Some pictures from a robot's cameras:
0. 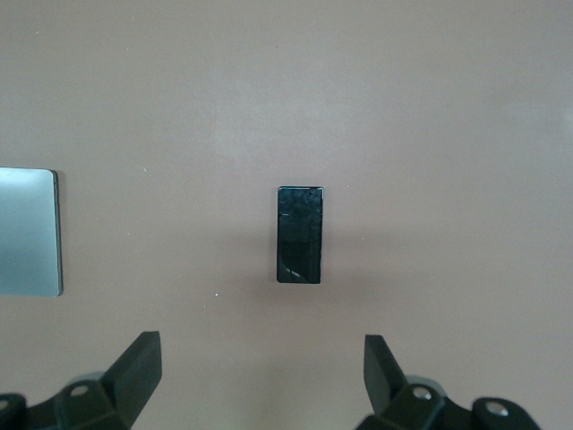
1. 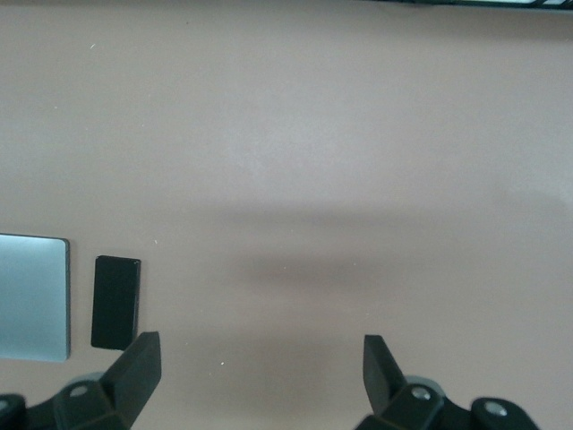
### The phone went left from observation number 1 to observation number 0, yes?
no

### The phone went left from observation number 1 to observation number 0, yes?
no

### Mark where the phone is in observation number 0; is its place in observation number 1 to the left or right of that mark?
left

